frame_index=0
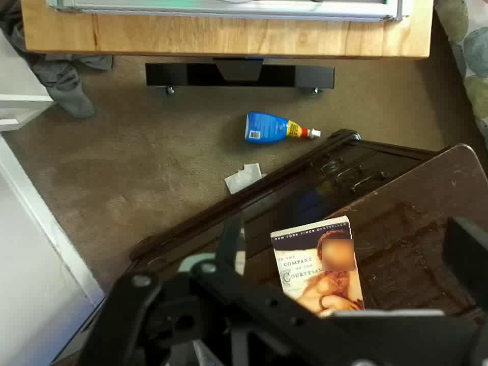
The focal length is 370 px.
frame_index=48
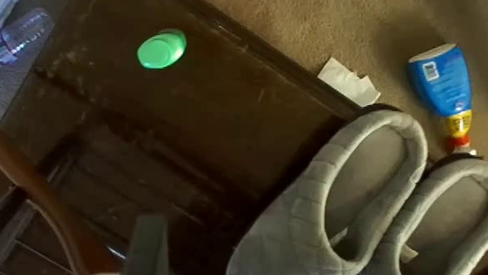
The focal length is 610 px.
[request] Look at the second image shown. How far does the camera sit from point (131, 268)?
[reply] 12.3 centimetres
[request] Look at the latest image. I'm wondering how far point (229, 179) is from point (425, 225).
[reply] 19.7 centimetres
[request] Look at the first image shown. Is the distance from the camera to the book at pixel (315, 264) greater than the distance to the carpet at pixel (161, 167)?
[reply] no
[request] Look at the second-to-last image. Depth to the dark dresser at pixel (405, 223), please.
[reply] 63.8 centimetres
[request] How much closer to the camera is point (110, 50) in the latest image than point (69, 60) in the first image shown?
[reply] 73.6 centimetres
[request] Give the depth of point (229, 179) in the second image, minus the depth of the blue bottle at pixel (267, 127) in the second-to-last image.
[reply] -70.1 centimetres
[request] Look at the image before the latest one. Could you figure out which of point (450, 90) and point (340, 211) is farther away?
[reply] point (450, 90)
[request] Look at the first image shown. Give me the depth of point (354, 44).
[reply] 57.3 centimetres
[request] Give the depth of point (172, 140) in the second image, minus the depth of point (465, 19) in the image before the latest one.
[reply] -47.4 centimetres
